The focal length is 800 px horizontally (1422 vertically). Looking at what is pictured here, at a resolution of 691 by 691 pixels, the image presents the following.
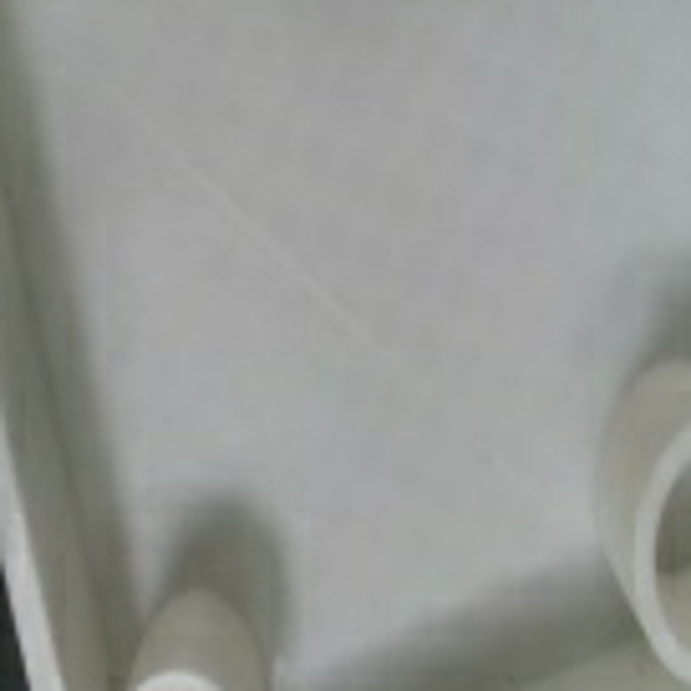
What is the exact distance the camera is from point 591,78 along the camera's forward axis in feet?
0.571

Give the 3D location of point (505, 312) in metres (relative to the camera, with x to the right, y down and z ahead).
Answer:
(0.035, -0.004, 0.179)

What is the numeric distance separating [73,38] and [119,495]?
57mm

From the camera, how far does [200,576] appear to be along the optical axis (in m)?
0.184

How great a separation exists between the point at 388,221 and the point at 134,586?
7.5 cm

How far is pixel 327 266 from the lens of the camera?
6.96 inches

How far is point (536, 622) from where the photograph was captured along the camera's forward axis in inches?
7.33

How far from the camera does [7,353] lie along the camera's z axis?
15.8cm

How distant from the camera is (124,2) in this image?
170 mm

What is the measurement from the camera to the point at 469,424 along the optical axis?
0.596 feet

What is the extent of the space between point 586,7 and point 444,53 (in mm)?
30

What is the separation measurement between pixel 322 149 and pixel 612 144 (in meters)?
0.062

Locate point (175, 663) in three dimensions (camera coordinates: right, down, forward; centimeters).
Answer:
(-3.5, 3.7, 16.2)

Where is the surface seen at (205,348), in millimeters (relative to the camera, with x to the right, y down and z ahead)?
(-31, 0, 178)

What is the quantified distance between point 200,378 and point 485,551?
6.9 centimetres

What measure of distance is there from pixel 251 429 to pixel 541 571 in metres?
0.069

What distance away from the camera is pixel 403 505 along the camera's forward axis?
183mm

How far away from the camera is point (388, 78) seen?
17.3cm
